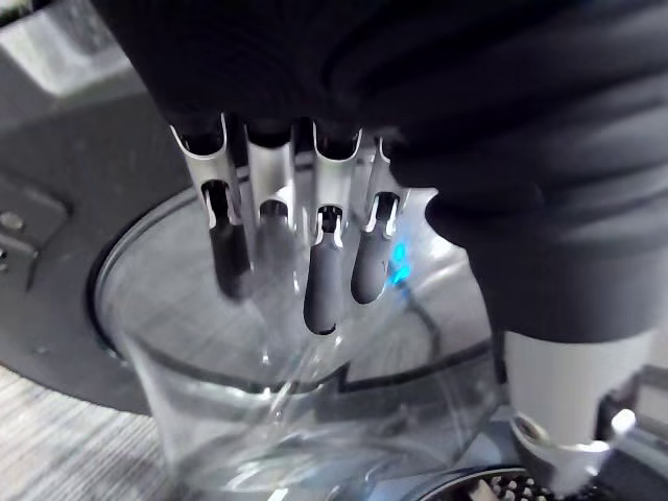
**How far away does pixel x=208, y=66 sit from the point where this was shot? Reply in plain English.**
The camera is 6.9 cm from pixel x=208, y=66.

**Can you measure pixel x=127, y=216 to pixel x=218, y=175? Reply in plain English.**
I'd say 8.9 cm.

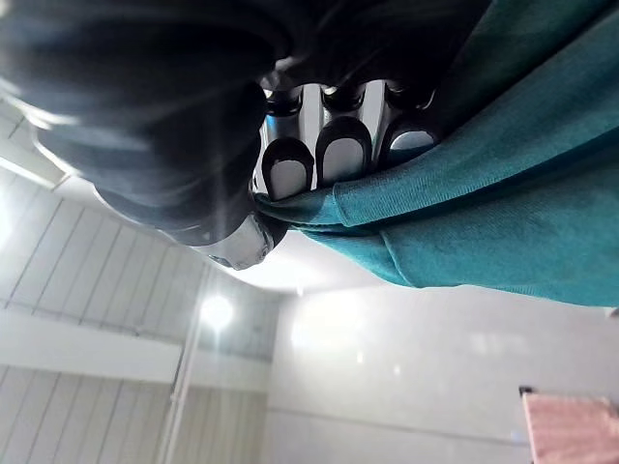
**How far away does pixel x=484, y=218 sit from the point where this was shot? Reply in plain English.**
The camera is 7.8 cm from pixel x=484, y=218.

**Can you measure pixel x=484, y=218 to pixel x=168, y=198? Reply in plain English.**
I'd say 7.9 cm.

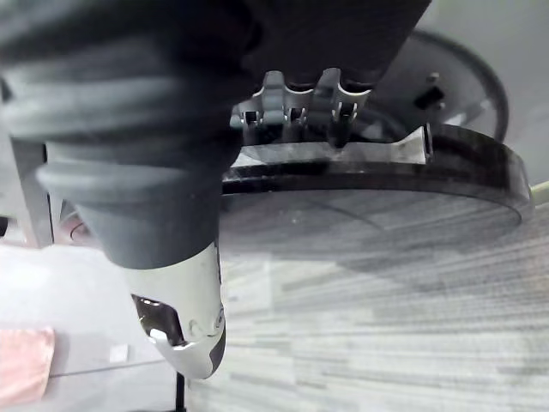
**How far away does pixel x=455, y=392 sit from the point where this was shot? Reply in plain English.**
The camera is 48.9 cm from pixel x=455, y=392.

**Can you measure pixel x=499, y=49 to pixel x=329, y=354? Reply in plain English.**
I'd say 76.1 cm.

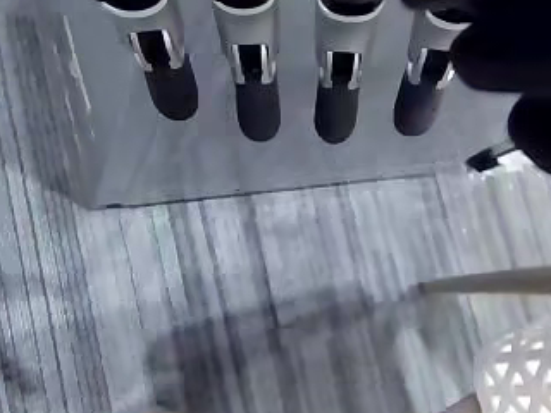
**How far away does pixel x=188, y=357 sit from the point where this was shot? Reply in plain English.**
The camera is 60.5 cm from pixel x=188, y=357.

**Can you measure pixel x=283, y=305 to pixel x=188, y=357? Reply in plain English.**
I'd say 12.3 cm.

